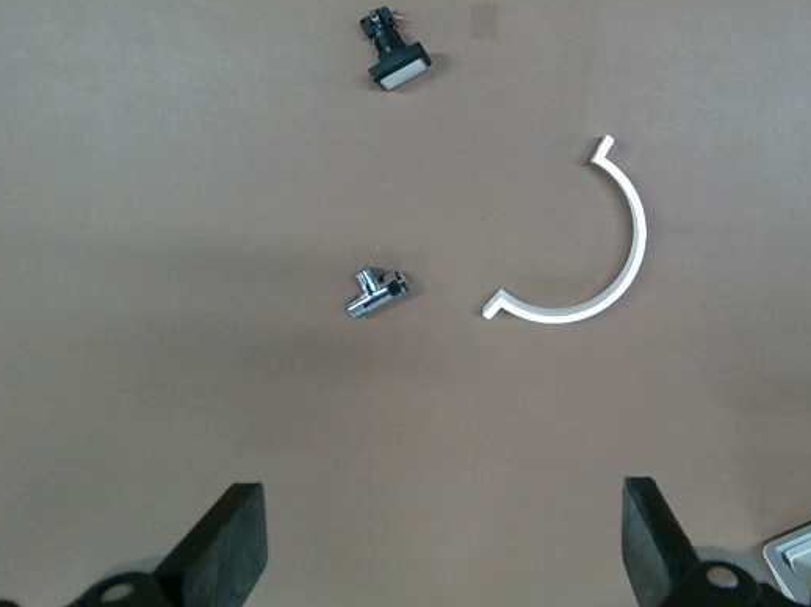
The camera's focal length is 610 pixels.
With respect to the gripper tips, the lateral displacement of the curved clip seen at (x=503, y=301) is 26 millimetres right.
The forward offset of the curved clip seen at (x=503, y=301) from the gripper's fingertips along the tool axis is 387 millimetres.
